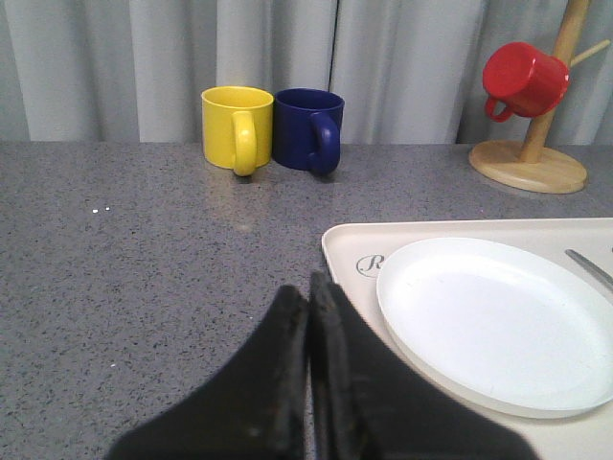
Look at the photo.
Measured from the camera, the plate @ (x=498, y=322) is 0.37 metres away.
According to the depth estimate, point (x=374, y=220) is 0.50 metres from the camera.
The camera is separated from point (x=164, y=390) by 0.30 metres.
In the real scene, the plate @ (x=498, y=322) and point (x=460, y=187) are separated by 0.25 metres, point to point.
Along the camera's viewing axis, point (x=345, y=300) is 0.11 metres out.
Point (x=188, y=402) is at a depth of 0.07 metres.
